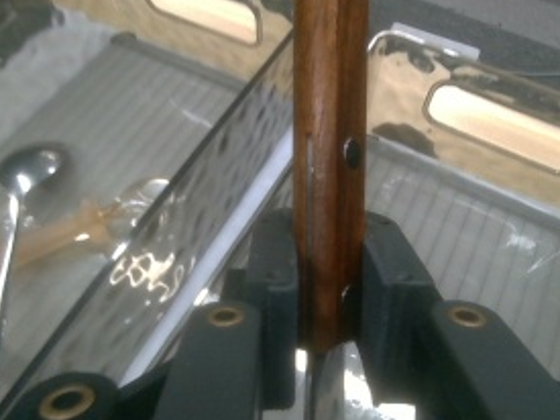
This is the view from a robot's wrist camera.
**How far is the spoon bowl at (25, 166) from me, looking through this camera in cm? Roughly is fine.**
Roughly 25 cm.

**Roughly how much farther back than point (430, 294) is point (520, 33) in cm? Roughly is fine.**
Point (520, 33) is farther by 130 cm.

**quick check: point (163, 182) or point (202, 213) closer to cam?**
Point (202, 213), it seems.

